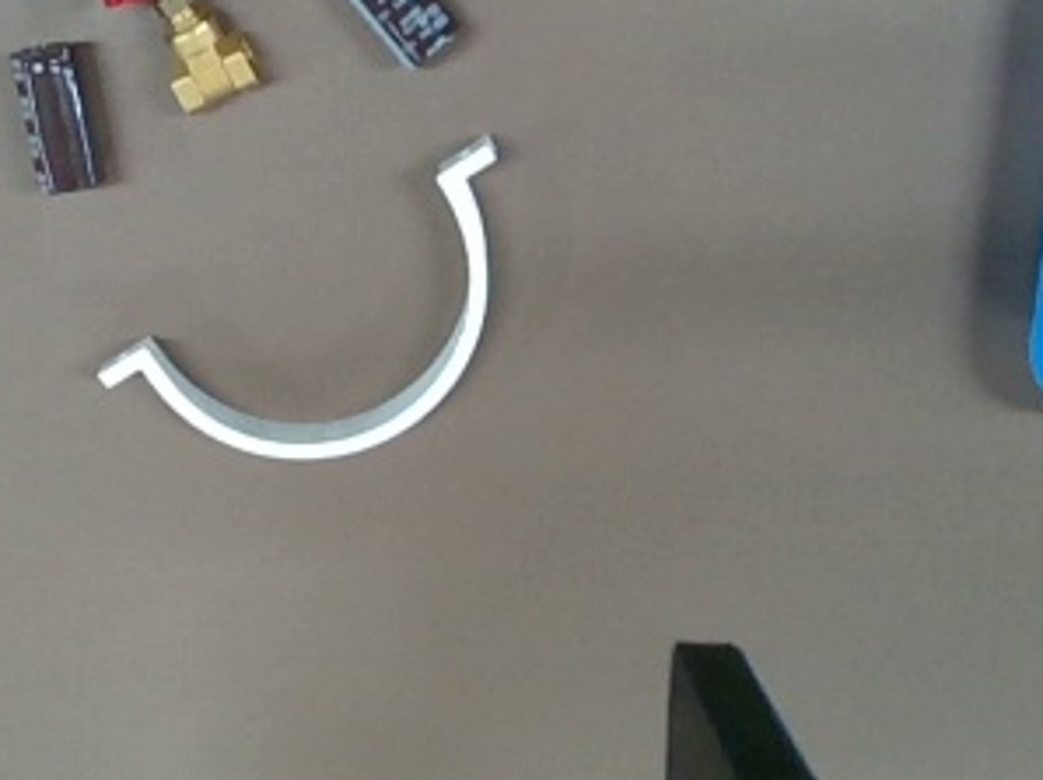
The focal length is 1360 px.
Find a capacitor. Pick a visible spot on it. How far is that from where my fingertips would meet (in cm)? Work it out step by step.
Where the fingertips would meet: at (269, 716), depth ~ 16.4 cm
Capacitor: at (61, 117), depth ~ 57.4 cm
Forward = object depth - fingertip depth = 57.4 - 16.4 = 41.0 cm
Right of the fingertips ~ -11.3 cm
Down from the fingertips ~ -9.9 cm
Total distance = sqrt(forward**2 + right**2 + down**2) = sqrt(41.0**2 + (-11.3)**2 + (-9.9)**2) = 43.7 cm
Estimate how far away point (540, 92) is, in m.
0.584
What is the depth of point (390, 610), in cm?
64.1
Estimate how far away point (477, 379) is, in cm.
61.3
